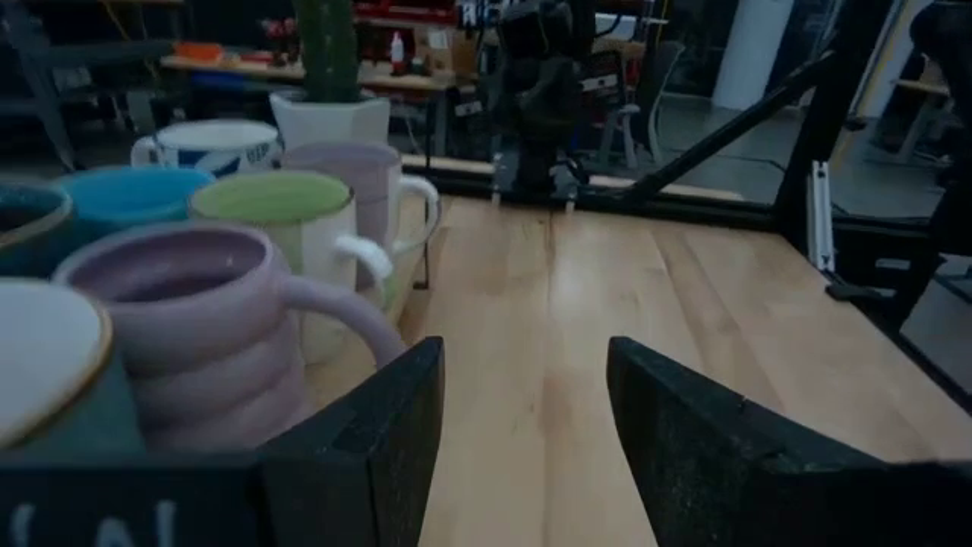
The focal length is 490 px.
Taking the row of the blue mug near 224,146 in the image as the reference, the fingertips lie below it.
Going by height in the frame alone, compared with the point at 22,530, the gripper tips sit higher.
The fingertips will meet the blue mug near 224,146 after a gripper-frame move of 19.7 centimeters to the left, 2.5 centimeters up and 25.6 centimeters forward.
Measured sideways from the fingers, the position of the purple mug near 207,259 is 14.3 centimeters to the left.
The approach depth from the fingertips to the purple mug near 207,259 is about 12.2 centimeters.
